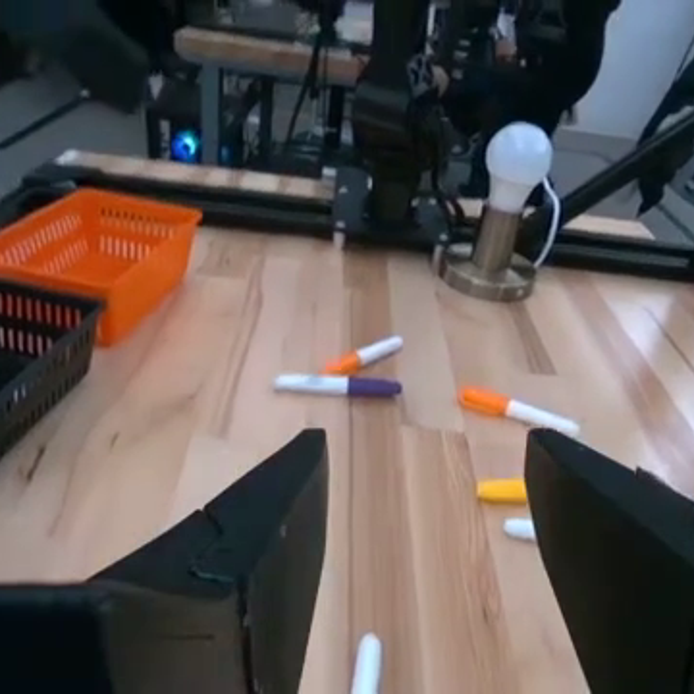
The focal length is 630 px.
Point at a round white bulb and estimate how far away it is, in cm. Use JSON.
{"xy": [519, 147], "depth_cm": 54.2}
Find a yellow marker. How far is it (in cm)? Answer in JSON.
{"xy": [498, 490], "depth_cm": 37.1}
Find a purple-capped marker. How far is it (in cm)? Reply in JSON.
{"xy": [353, 386], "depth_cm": 43.4}
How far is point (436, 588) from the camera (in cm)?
31.4
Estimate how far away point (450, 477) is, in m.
0.383
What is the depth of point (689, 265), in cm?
69.0
